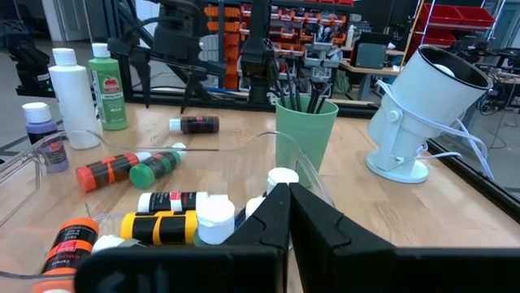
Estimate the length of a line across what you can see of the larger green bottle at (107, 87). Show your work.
Actual span ≈ 16.1 cm
Opposite edges: (99, 43), (115, 129)
Apparent span = √((115 − 99)² + (129 − 43)²) = 87 px
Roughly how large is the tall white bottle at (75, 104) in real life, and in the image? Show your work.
Actual span ≈ 16.0 cm
Opposite edges: (61, 48), (87, 147)
Apparent span = √((87 − 61)² + (147 − 48)²) = 102 px
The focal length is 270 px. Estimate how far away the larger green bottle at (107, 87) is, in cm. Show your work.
Depth = focal length × actual span ÷ apparent span = 270 × 16.1 ÷ 87 = 50.0 cm
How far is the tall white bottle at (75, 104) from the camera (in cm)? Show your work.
Depth = focal length × actual span ÷ apparent span = 270 × 16.0 ÷ 102 = 42.4 cm
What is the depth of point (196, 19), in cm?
42.6
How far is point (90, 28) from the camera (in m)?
4.553
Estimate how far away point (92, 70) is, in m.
0.472
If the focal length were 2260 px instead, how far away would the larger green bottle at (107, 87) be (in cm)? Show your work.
Depth = focal length × actual span ÷ apparent span = 2260 × 16.1 ÷ 87 = 418.2 cm
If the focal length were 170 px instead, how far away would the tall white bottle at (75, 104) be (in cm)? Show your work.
Depth = focal length × actual span ÷ apparent span = 170 × 16.0 ÷ 102 = 26.7 cm
